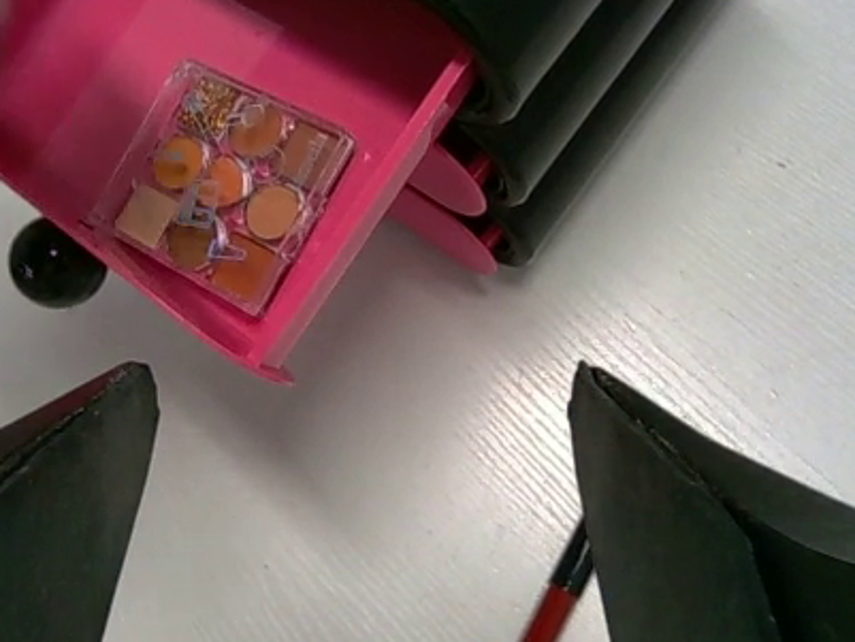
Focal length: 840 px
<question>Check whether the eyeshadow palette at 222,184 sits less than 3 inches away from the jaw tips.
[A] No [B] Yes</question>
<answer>[A] No</answer>
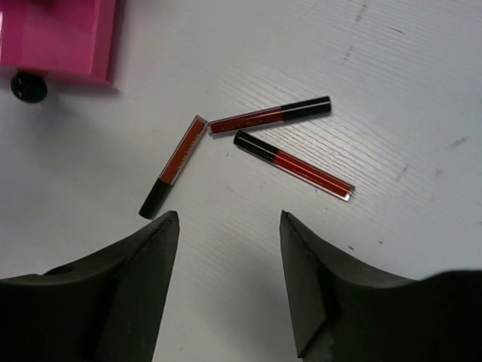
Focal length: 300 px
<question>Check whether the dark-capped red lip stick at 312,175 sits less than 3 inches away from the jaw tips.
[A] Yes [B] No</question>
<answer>[B] No</answer>
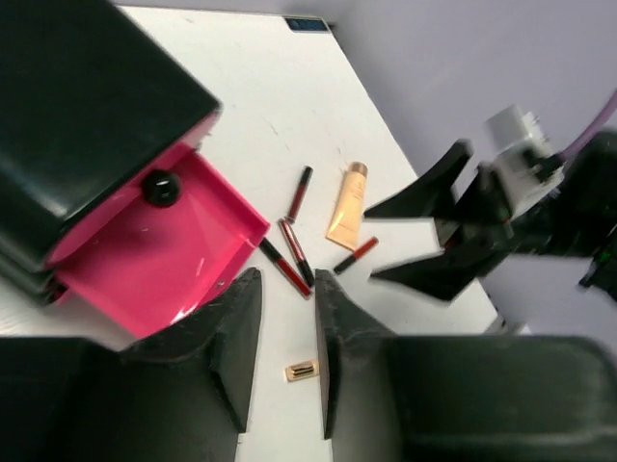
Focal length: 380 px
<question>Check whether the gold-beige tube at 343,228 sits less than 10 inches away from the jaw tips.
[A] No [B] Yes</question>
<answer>[A] No</answer>
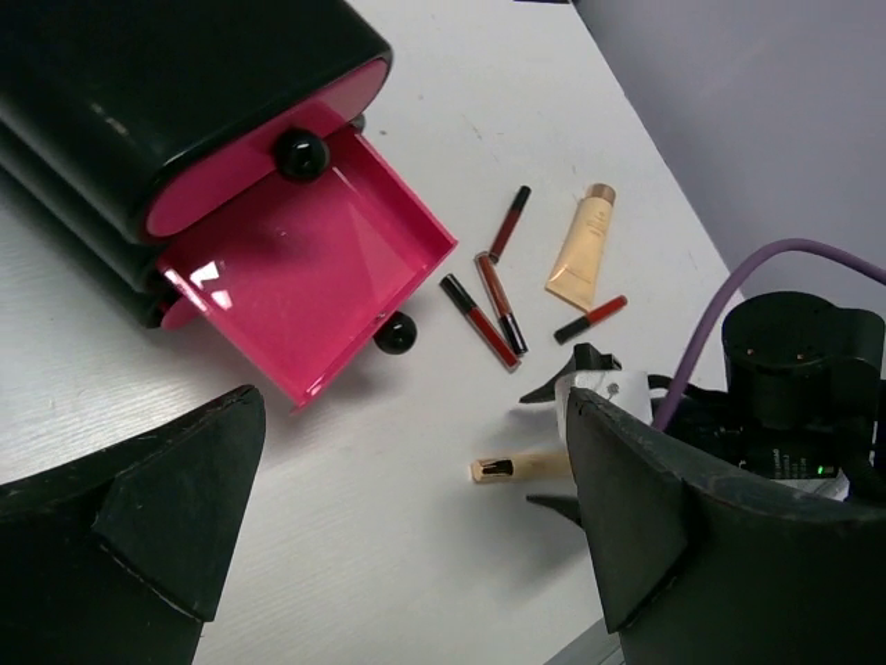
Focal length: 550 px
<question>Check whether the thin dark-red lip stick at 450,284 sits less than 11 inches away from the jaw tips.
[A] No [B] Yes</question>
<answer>[A] No</answer>
